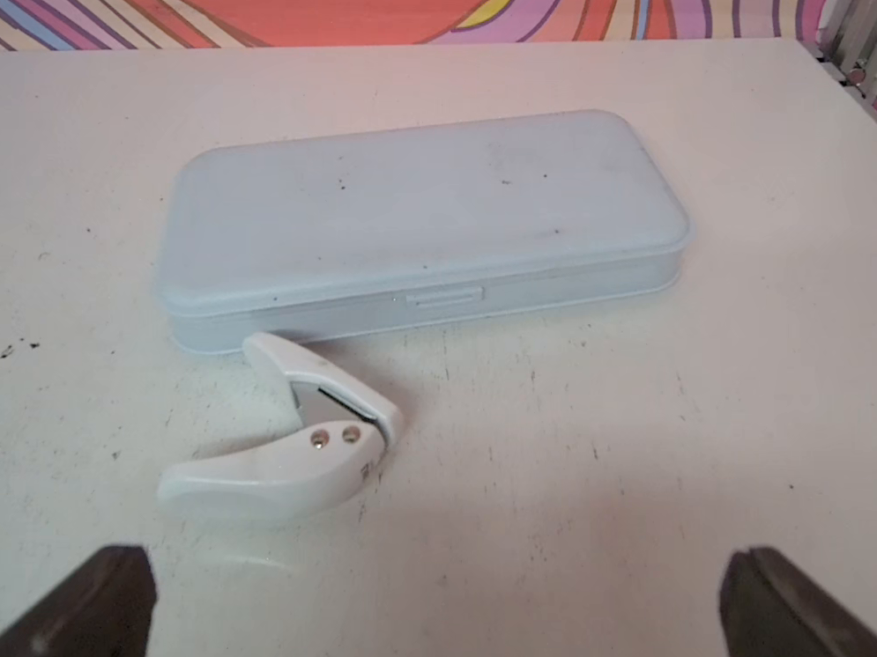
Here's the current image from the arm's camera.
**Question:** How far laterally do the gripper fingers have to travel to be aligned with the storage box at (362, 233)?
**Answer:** Left by 0.035 m

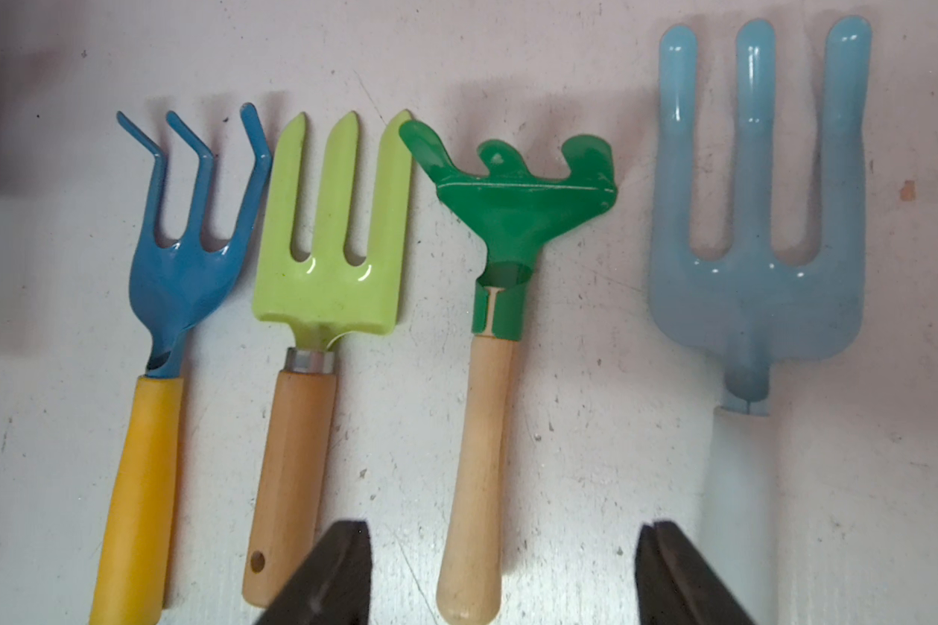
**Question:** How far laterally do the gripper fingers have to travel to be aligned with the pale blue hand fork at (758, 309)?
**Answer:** Right by 0.077 m

